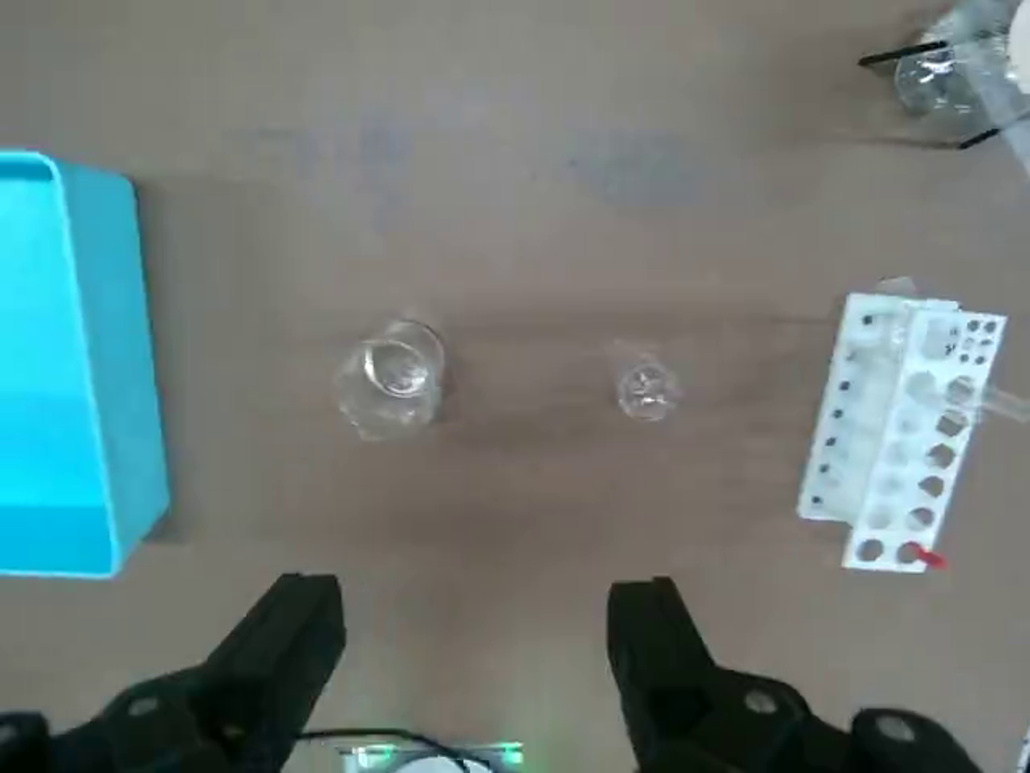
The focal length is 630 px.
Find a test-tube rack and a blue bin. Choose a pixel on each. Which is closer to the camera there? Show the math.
Test-tube rack: pixel (894, 434), depth ≈ 48.6 cm
Blue bin: pixel (63, 372), depth ≈ 55.4 cm
Depths: 48.6 < 55.4
Closer to the camera: test-tube rack
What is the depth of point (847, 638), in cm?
65.9
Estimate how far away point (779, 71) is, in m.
0.50
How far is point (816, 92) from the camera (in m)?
0.50
